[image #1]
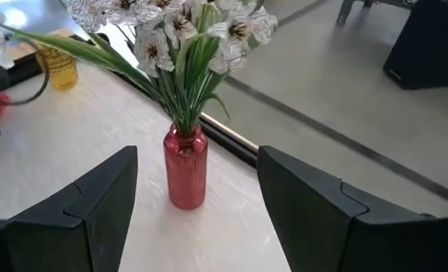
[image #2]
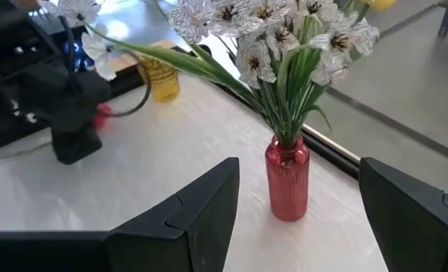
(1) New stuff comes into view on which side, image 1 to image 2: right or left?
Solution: left
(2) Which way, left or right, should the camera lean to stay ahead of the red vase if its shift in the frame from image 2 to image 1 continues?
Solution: left
